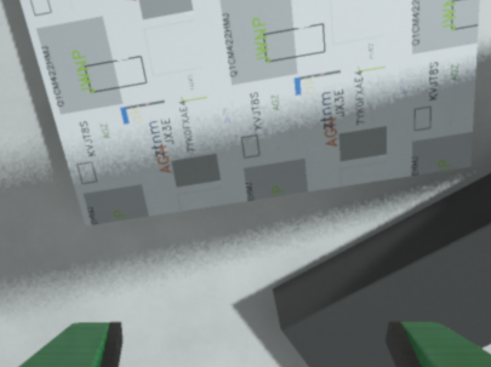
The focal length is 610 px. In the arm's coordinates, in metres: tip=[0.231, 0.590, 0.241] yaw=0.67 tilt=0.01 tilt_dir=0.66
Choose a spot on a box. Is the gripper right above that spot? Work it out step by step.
Box: at (414, 280)
Spot straight below the gripper: (214, 51)
Gap right in the image ≈ 0.115 m
Gap up in the image ≈ -0.125 m
Image right, in the arm's axes = (cos(yaw), sin(yaw)) = (cos(0.67), sin(0.67)) = (0.784, 0.621)
Image up, in the arm's axes = (-sin(yaw), cos(yaw)) = (-0.621, 0.784)
Move = gap right * image right + gap up * image up = 0.115 * (0.784, 0.621) + (-0.125) * (-0.621, 0.784) = (0.168, -0.027) m
Goal = tip + move = (0.231, 0.590) + (0.168, -0.027) = (0.399, 0.563) m
Length of the move = sqrt(0.168^2 + (-0.027)^2) = 0.170 m
Lined up (within 0.02 m)? 0.170 >= 0.02, so no
